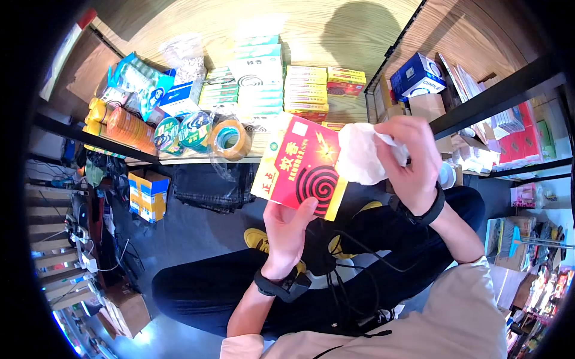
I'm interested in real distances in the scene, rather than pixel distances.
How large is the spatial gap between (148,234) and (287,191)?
37.95 inches

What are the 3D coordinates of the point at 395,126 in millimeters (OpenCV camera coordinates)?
(94, -65, 172)

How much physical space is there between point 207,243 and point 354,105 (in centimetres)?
85.8

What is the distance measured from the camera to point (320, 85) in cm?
51.7

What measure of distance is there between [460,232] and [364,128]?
0.25 m

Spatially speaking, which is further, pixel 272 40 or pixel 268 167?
pixel 272 40

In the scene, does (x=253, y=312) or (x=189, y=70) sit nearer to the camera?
(x=253, y=312)

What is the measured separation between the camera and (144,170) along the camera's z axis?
0.70 meters

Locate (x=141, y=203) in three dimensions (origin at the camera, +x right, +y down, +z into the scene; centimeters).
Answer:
(-79.1, 7.9, 61.7)

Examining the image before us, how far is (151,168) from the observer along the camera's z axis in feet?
2.27

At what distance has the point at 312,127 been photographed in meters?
0.27

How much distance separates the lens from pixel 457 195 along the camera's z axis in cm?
30.5

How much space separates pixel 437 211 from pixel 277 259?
262 mm

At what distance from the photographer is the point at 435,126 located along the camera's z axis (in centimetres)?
27.3

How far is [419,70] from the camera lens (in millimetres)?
394

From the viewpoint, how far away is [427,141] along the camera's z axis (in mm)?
164

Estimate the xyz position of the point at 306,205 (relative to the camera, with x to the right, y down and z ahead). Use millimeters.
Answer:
(1, 26, 265)

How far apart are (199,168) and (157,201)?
0.27 meters

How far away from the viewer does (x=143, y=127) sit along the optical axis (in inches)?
19.74

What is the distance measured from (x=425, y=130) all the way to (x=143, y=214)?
1049mm
